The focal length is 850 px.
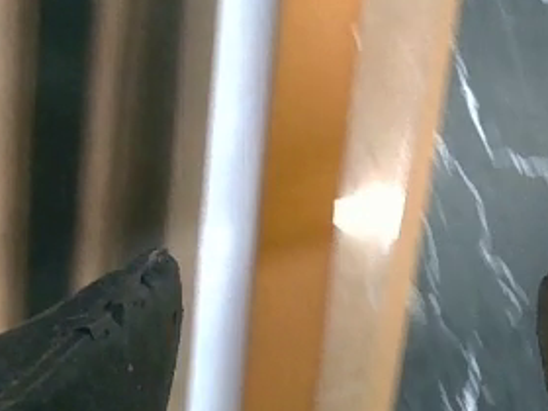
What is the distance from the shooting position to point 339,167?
0.739 feet

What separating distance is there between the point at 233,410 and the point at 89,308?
0.132 m

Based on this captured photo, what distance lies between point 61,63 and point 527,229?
136 millimetres

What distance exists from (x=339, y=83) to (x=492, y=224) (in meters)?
0.064

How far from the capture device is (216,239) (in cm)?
22.6

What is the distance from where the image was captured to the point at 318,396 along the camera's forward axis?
9.58 inches

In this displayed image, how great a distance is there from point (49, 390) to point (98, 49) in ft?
0.432

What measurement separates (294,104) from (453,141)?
0.156 ft

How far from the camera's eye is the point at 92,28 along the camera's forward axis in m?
0.208

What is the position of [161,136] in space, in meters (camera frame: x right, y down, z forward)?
(-0.028, -0.018, 0.217)

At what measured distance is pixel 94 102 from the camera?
0.697 feet

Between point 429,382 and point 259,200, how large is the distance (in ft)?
0.261

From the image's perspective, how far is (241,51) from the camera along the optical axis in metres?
0.213

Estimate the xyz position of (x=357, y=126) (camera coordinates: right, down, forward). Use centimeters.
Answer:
(2.2, -2.1, 22.3)

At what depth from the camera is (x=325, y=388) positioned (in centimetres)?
24.3

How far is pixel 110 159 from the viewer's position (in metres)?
0.217

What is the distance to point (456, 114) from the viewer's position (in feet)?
0.757

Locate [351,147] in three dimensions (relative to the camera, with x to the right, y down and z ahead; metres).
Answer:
(0.021, -0.015, 0.224)
